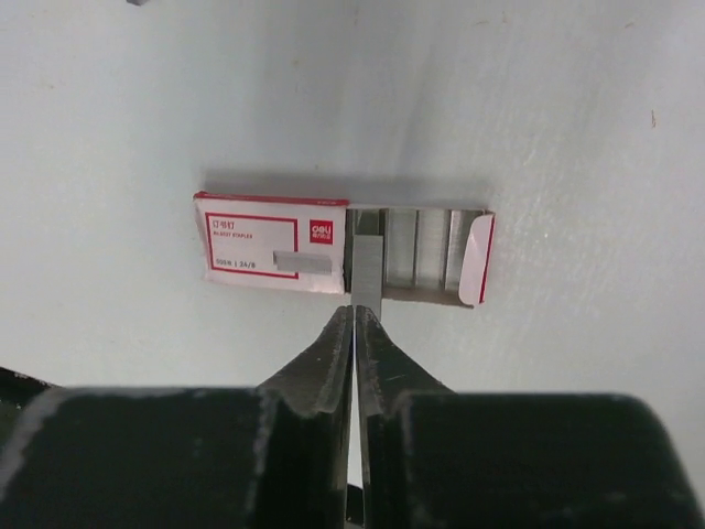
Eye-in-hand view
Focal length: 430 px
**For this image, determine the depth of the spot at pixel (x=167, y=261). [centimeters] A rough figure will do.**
21

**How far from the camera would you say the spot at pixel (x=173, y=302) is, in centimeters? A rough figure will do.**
22

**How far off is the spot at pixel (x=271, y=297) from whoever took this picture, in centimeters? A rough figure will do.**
20

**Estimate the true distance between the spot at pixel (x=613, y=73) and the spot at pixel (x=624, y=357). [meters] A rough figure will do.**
0.11

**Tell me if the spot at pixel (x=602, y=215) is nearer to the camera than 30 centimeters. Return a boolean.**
True

